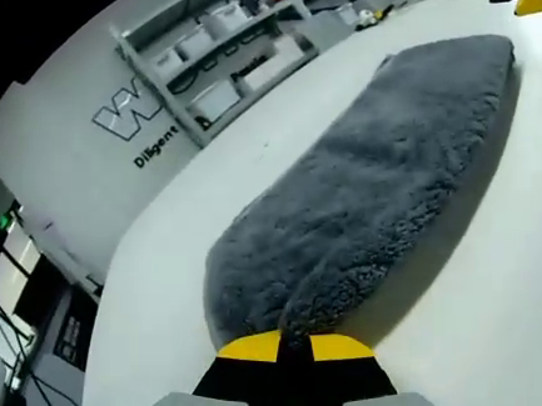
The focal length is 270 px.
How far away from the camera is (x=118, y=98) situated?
2137mm

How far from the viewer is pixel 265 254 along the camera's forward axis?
154mm

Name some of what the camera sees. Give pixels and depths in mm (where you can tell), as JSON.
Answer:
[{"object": "grey towel", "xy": [374, 198], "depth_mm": 136}, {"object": "white table", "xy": [537, 291]}]

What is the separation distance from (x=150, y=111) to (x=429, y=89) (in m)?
2.622

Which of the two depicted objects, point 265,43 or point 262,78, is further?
point 265,43

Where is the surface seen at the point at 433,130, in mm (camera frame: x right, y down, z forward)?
(102, -48, 142)

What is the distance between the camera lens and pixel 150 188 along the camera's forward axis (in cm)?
243.0

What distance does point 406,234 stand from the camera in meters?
0.114

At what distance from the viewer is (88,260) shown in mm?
2111

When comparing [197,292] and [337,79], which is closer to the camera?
[197,292]

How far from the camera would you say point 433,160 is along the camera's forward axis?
12.8cm

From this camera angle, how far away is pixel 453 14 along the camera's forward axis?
1.405 ft

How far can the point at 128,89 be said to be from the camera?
7.089 feet

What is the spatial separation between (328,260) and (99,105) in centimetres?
276.6

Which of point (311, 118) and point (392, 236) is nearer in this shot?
point (392, 236)

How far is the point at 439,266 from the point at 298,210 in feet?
0.299

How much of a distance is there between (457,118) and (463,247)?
89 millimetres

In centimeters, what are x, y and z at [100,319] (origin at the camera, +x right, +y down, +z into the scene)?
(-33.5, 21.7, 40.0)
